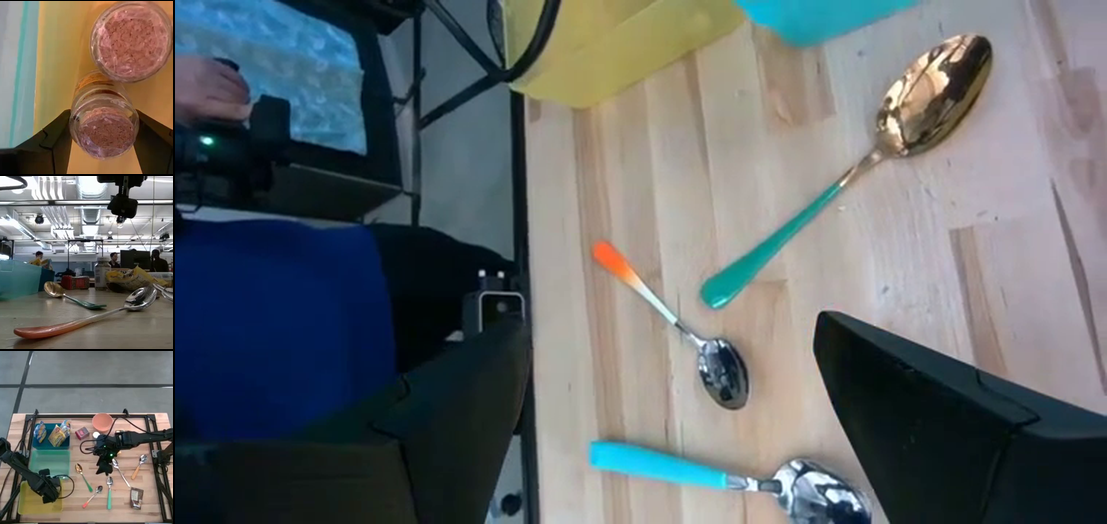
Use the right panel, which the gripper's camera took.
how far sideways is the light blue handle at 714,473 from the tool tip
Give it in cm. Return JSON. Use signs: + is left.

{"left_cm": -3.7}

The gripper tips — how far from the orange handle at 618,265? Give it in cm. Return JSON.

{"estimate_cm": 26.0}

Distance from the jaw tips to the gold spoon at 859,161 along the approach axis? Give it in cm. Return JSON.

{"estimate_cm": 17.9}

